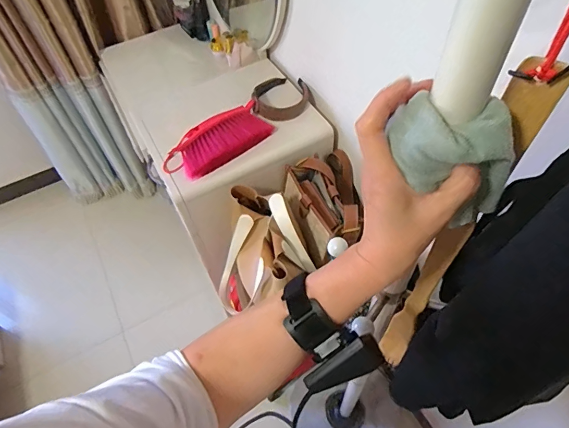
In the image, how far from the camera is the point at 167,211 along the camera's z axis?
188.7 centimetres

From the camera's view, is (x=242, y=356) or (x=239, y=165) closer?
(x=242, y=356)

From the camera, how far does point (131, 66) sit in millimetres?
1323

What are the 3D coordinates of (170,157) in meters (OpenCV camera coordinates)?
(-0.256, -0.127, 0.892)

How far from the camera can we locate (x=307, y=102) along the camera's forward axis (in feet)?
3.13

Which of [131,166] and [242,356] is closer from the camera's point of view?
[242,356]

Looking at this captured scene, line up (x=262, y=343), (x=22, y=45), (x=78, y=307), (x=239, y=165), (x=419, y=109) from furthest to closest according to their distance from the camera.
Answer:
(x=78, y=307)
(x=22, y=45)
(x=239, y=165)
(x=262, y=343)
(x=419, y=109)

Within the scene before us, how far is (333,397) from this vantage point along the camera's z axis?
4.058 ft

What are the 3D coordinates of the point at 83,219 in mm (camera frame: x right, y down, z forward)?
(-973, 27, 1930)

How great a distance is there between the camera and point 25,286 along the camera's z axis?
2000 mm

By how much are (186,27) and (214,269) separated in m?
0.87

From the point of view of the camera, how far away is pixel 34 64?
1344 mm

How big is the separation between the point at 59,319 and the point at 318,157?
1.81 meters

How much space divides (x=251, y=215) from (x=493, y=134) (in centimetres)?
63.7

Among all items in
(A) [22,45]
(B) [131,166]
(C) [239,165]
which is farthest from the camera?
(B) [131,166]

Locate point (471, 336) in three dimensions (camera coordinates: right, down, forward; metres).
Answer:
(0.177, 0.116, 0.377)

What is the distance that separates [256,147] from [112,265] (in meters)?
1.43

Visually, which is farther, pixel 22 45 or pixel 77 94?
pixel 77 94

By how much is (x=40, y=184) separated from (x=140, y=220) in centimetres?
48.2

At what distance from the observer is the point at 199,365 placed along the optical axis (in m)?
0.34

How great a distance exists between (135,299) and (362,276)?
1.90m

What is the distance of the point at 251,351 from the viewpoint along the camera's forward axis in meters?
0.34

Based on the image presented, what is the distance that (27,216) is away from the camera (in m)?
1.89
